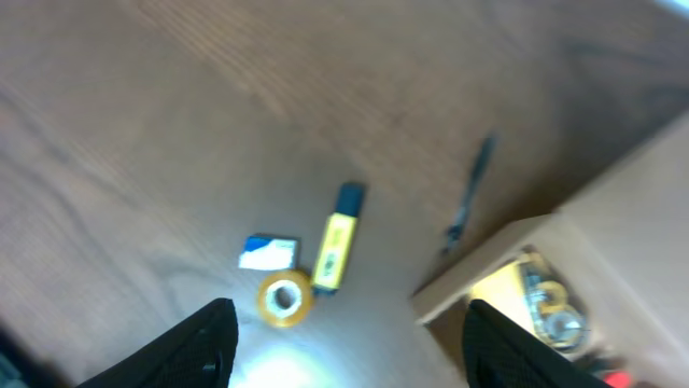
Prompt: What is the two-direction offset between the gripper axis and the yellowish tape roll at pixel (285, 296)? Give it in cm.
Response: left: 6.3, down: 18.1

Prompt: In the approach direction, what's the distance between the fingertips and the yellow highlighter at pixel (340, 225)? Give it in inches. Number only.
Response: 9.4

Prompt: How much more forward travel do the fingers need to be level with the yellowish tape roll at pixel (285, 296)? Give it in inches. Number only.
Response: 8.1

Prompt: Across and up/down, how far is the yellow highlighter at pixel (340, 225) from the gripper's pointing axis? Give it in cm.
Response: left: 0.6, down: 11.5

